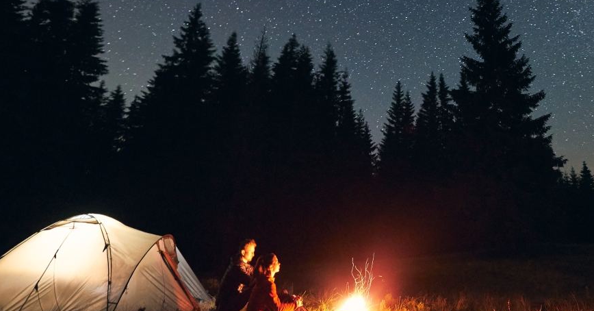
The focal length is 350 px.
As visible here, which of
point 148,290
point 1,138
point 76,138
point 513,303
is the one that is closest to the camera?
point 148,290

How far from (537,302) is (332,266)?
12.4 m

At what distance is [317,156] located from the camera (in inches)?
1143

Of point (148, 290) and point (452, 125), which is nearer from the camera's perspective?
point (148, 290)

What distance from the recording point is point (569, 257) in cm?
1748

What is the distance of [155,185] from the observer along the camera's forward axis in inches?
992

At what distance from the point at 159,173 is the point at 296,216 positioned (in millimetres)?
10558

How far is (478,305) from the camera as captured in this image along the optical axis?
8764mm

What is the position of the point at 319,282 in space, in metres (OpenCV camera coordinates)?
(1.03, 5.62, 15.37)

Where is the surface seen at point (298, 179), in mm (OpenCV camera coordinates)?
(165, 1929, 27776)

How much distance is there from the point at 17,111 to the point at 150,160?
25.5 feet

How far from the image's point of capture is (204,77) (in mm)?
27966

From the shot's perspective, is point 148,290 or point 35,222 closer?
point 148,290

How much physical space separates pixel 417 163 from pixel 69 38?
32915 millimetres

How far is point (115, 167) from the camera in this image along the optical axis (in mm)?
26211

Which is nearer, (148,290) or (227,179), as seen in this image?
(148,290)

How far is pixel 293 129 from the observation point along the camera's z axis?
2739cm

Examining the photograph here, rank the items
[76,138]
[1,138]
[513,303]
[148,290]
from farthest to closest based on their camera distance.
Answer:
[76,138] > [1,138] > [513,303] > [148,290]

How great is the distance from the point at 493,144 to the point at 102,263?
66.7ft

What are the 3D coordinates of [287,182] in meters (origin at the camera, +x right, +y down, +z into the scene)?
(-0.68, 2.08, 26.94)

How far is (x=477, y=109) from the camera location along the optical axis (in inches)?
836

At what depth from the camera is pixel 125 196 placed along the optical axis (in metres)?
24.8

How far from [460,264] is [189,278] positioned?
48.5 ft
